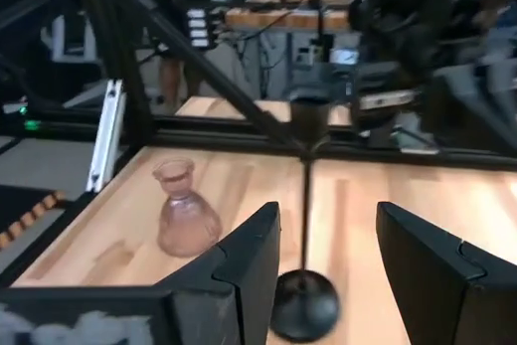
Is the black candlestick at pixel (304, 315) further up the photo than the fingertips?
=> no
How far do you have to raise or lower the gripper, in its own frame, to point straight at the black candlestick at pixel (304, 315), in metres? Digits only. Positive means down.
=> 0.157
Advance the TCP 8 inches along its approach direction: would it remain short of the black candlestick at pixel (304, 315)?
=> no
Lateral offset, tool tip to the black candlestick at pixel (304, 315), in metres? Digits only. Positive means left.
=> 0.011
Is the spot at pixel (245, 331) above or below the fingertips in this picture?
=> below
